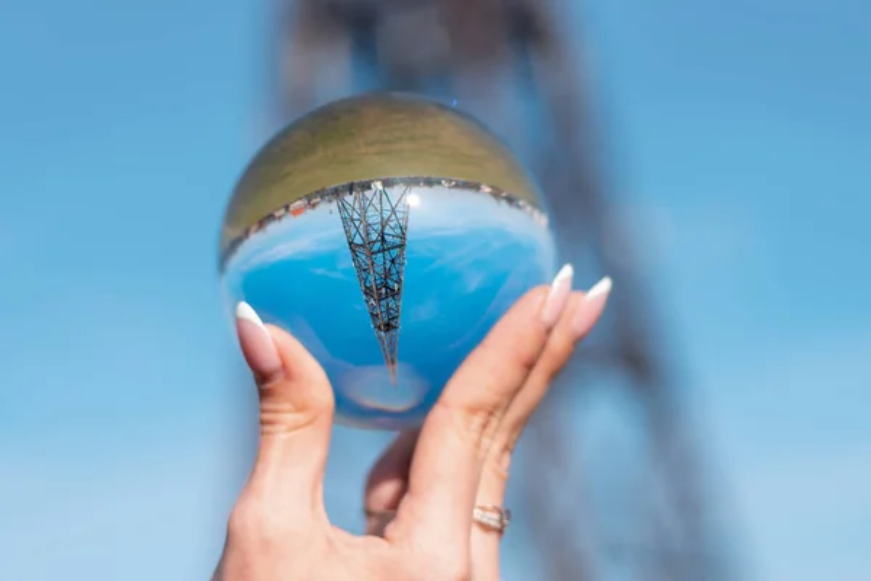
depth to the glass ball near (385, 247) = 37cm.
the glass ball near (385, 247) width (real) = 8cm.
